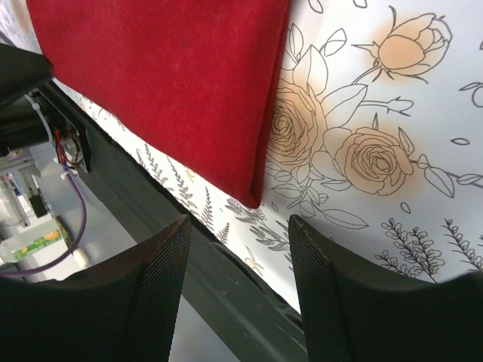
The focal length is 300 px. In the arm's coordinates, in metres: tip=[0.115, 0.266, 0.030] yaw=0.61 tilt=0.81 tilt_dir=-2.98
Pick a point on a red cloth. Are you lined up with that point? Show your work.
Red cloth: at (185, 69)
Where the gripper would land if lowered straight down: (263, 206)
Offset right in the image ≈ -0.037 m
Offset up in the image ≈ 0.069 m
Image right, in the arm's axes = (cos(yaw), sin(yaw)) = (cos(0.61), sin(0.61)) = (0.820, 0.573)
Image up, in the arm's axes = (-sin(yaw), cos(yaw)) = (-0.573, 0.820)
Move = offset right × image right + offset up × image up = -0.037 × (0.820, 0.573) + 0.069 × (-0.573, 0.820) = (-0.070, 0.035) m
Target = tip + move = (0.115, 0.266) + (-0.070, 0.035) = (0.045, 0.301) m
Distance to move = √((-0.070)² + 0.035²) = 0.078 m
Lined up (within 0.02 m)? 0.078 ≥ 0.02, so no
